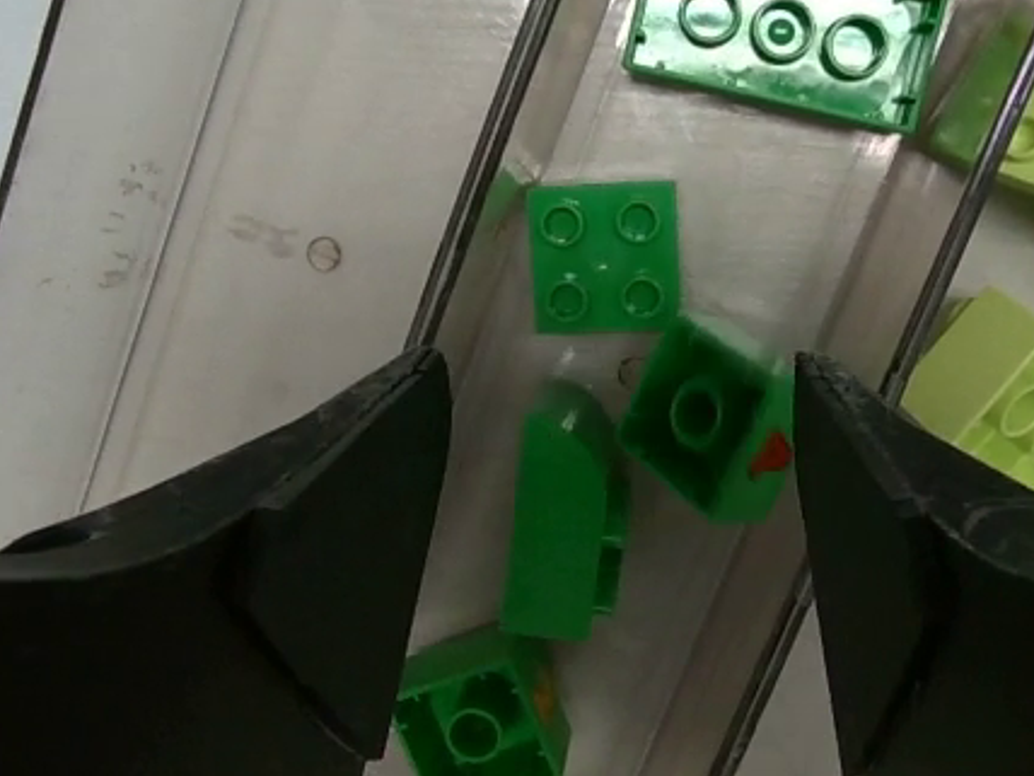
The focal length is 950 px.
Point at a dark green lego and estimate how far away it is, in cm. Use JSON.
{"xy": [568, 501], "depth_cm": 19.6}
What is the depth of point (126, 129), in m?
0.192
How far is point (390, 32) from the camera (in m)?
0.217
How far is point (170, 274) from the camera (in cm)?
22.5
